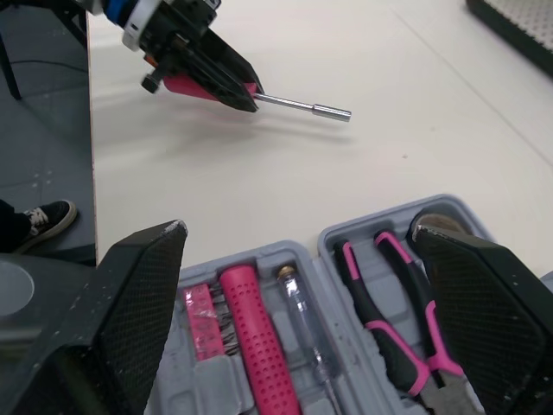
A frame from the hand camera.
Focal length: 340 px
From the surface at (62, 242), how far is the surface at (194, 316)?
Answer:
102.7 cm
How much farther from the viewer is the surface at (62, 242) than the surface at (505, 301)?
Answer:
96.6 cm
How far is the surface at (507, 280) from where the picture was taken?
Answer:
6.5 cm
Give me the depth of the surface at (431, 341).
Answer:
19.9 cm
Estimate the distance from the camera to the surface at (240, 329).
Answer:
20.3 cm
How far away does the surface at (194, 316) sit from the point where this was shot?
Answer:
20.7 cm
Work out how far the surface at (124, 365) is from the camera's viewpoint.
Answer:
6.2 cm
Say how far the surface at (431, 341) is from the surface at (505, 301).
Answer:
15.5 cm
